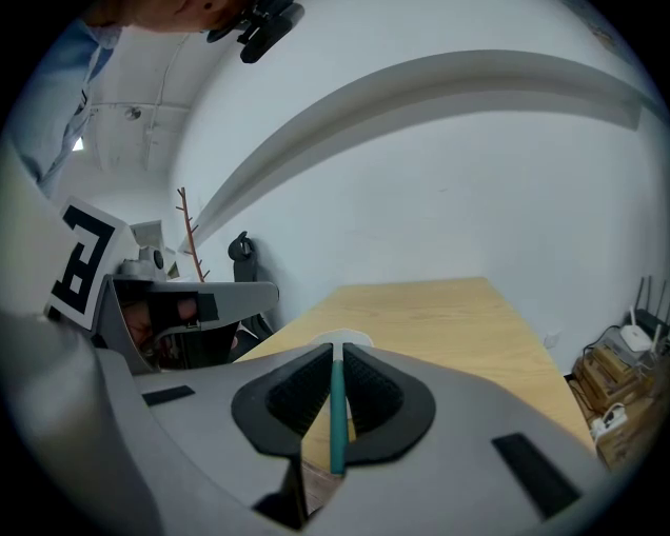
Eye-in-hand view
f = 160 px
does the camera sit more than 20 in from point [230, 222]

Yes

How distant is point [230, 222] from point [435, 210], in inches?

56.0 in

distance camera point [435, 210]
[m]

0.489 m

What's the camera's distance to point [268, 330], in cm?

115.6 cm

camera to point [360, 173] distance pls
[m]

0.584 m

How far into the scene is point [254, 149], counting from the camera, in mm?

627 mm

